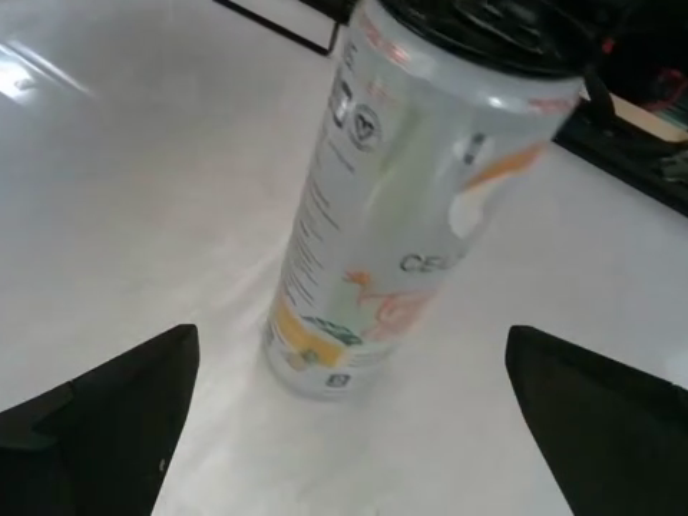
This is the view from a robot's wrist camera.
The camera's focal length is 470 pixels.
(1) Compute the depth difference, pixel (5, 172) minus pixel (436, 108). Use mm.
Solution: 133 mm
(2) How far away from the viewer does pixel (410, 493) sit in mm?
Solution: 193 mm
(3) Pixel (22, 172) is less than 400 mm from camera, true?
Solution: Yes
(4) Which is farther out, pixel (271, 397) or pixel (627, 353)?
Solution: Pixel (627, 353)
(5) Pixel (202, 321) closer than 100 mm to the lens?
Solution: No
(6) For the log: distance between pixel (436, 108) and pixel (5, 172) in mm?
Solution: 243 mm
